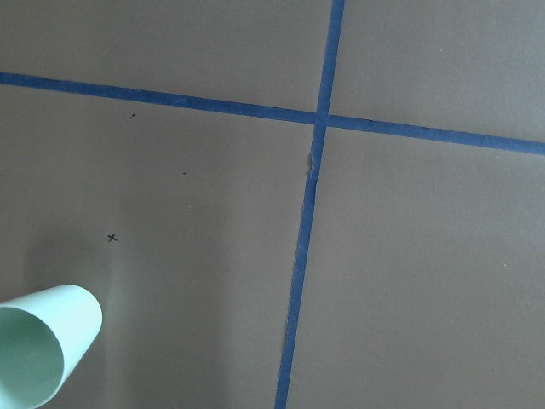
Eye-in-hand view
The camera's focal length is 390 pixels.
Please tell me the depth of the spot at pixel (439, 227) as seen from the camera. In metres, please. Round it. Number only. 0.34
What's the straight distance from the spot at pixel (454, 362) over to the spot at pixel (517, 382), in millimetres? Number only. 60
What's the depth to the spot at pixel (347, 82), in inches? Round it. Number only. 13
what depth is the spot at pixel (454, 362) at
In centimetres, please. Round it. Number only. 35
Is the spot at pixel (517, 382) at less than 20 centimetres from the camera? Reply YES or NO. NO.
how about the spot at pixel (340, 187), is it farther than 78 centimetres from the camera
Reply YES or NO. NO.
